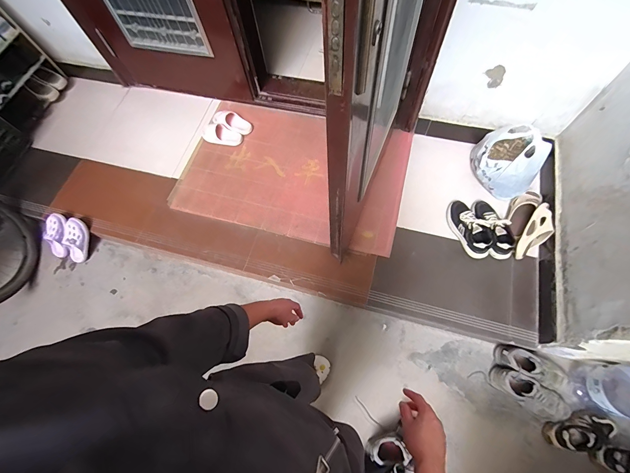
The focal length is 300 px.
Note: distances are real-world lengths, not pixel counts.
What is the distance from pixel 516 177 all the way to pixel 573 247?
0.363m

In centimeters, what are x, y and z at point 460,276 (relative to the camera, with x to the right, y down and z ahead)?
(69.4, 19.2, 141.4)

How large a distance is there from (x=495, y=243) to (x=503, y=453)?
2.728ft

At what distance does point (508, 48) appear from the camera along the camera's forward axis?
1177 millimetres

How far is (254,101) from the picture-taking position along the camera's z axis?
6.174 ft

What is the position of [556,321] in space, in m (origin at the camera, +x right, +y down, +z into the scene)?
(0.953, 0.337, 1.168)

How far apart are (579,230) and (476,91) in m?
0.738

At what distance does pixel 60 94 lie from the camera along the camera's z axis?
1928mm

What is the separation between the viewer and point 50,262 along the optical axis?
1572 mm

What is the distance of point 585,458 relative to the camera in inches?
43.07

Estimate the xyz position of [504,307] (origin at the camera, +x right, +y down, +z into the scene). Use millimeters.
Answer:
(849, 320, 1322)

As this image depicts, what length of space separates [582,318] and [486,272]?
37.8 cm

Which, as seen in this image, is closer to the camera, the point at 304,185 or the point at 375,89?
the point at 375,89

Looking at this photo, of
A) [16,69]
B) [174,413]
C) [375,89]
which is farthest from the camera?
[16,69]

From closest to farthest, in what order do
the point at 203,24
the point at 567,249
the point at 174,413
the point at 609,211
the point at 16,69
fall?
1. the point at 174,413
2. the point at 609,211
3. the point at 567,249
4. the point at 203,24
5. the point at 16,69

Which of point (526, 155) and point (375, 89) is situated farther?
point (526, 155)

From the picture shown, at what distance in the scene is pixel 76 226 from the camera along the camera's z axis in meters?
1.534

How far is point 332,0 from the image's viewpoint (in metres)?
0.408

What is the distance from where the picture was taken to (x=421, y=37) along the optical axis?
1214mm

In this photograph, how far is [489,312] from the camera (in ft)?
4.397

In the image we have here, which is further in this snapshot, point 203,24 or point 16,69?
point 16,69

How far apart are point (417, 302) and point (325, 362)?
1.687 ft

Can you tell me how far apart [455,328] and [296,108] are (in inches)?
59.60
